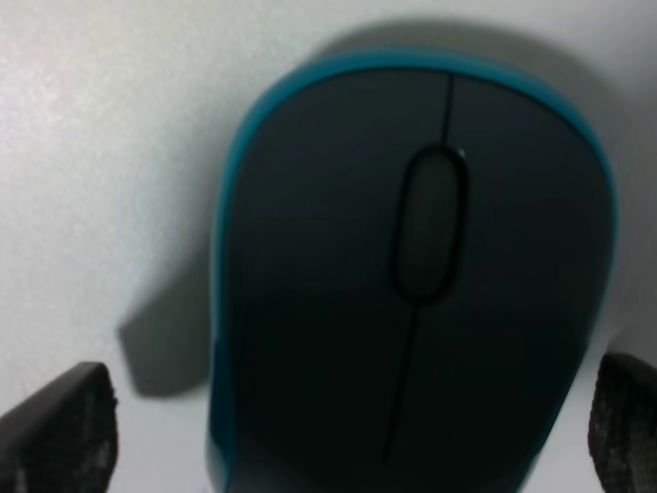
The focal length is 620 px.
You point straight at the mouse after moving 0.8 cm right and 4.2 cm up.
